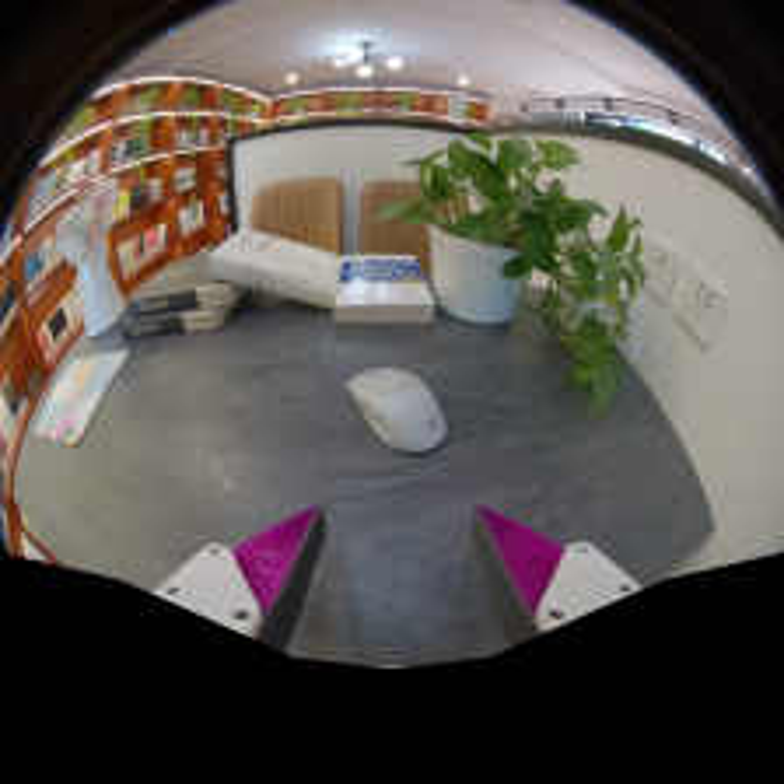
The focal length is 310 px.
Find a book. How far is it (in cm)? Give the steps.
Location: (372, 288)
Endpoints: (337, 288), (428, 288)
Apparent size = 428 - 337 = 91 px
Real size ~ 13.7 cm
Distance = focal length * real size / apparent size = 310 * 13.7 / 91 = 46.7 cm
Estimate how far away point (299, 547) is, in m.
0.109
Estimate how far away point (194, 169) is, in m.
1.744
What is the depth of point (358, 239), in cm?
131.4
